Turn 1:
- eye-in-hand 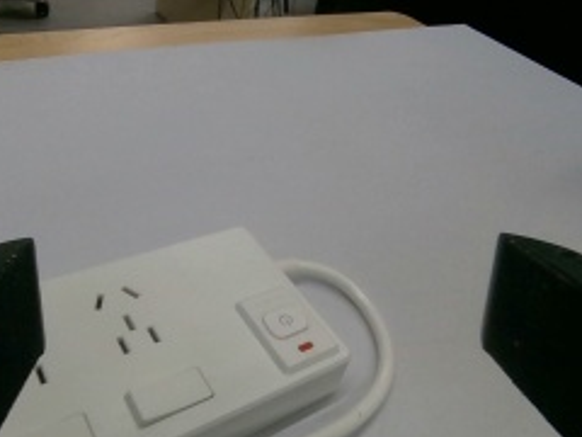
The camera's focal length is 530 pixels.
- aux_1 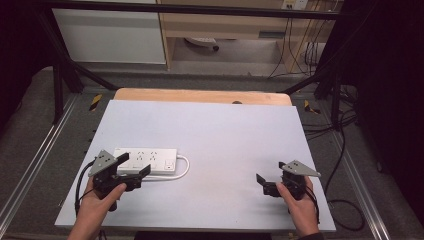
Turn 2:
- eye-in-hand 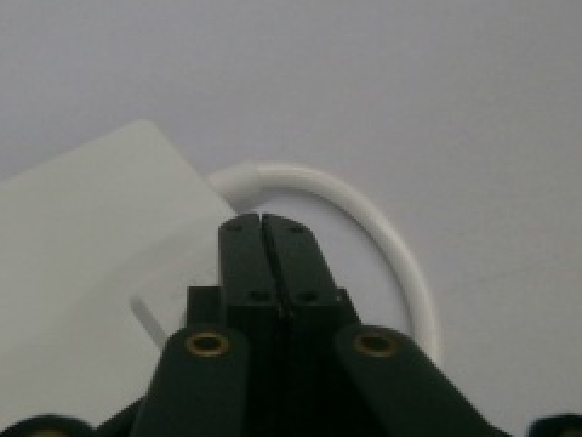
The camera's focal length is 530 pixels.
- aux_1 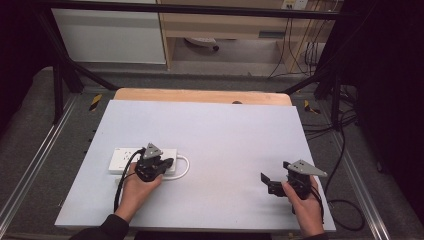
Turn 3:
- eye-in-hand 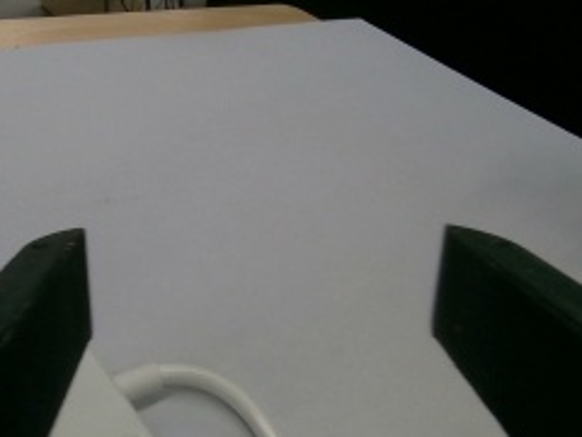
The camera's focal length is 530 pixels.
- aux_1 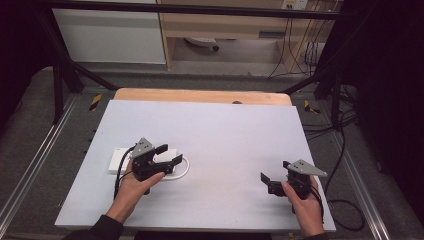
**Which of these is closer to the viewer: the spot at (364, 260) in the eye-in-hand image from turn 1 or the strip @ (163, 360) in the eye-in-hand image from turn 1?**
In the comparison between the spot at (364, 260) in the eye-in-hand image from turn 1 and the strip @ (163, 360) in the eye-in-hand image from turn 1, the closer to the camera is the strip @ (163, 360) in the eye-in-hand image from turn 1.

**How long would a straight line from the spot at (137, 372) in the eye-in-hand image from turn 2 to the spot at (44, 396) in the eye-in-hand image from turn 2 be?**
The distance of the spot at (137, 372) in the eye-in-hand image from turn 2 from the spot at (44, 396) in the eye-in-hand image from turn 2 is about 0.018 m.

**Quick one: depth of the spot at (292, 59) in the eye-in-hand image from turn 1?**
The scene depth at the spot at (292, 59) in the eye-in-hand image from turn 1 is 0.497 m.

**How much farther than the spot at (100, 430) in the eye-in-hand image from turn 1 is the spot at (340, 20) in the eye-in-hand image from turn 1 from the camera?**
The difference in camera distance, the spot at (340, 20) in the eye-in-hand image from turn 1 minus the spot at (100, 430) in the eye-in-hand image from turn 1, is 0.483 m.

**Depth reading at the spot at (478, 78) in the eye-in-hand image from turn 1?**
From where the picture was taken, the spot at (478, 78) in the eye-in-hand image from turn 1 is about 0.555 m away.

